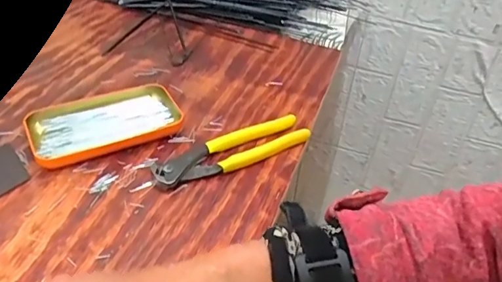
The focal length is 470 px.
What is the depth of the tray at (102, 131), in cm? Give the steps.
Opposite edges: (29, 144), (176, 103)
Physical size across the view ≈ 15.5 cm
Size in the image = sqrt((176 - 29)^2 + (144 - 103)^2) = 153 px
Distance = focal length * physical size / size in the image = 470 * 15.5 / 153 = 47.6 cm
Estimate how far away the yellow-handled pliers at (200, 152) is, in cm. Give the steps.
Opposite edges: (155, 180), (309, 129)
Physical size across the view ≈ 15.8 cm
Size in the image = sqrt((309 - 155)^2 + (180 - 129)^2) = 162 px
Distance = focal length * physical size / size in the image = 470 * 15.8 / 162 = 45.8 cm
